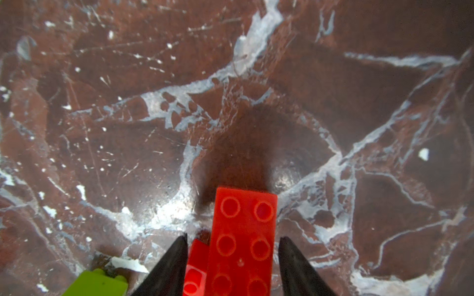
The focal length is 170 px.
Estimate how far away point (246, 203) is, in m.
0.079
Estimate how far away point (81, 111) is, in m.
0.095
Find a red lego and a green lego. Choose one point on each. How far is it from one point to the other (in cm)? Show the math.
Red lego: at (242, 234), depth ~ 7.8 cm
Green lego: at (92, 284), depth ~ 11.0 cm
Offset across the image ~ 10.7 cm
Depth offset = 11.0 - 7.8 = 3.2 cm
Distance = sqrt(offset across the image**2 + depth offset**2) = sqrt(10.7**2 + 3.2**2) = 11.2 cm
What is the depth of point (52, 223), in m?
0.113
